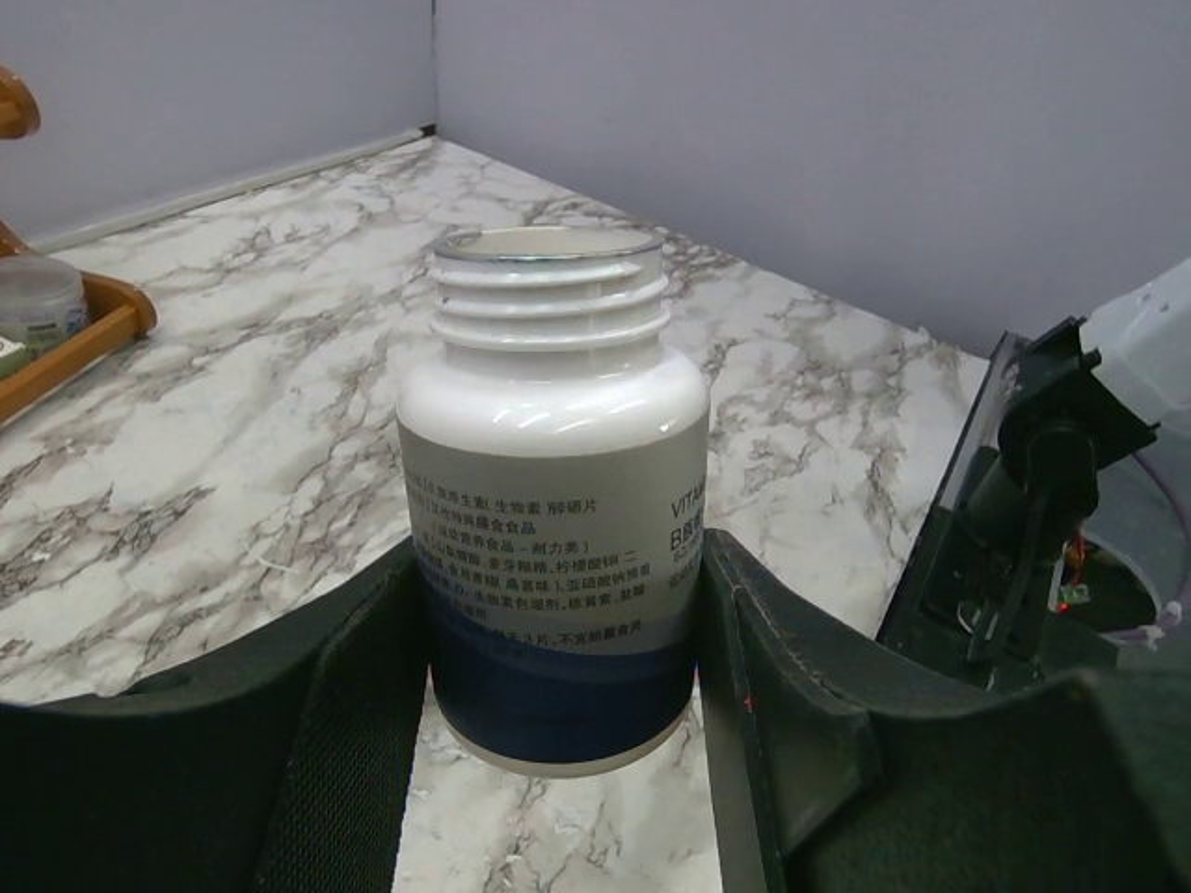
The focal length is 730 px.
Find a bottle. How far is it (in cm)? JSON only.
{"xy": [553, 540], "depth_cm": 10.5}
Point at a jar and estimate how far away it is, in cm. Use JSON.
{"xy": [38, 298], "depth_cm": 46.6}
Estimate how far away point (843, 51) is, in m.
0.670
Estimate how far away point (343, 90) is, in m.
0.824
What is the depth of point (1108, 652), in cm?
44.1
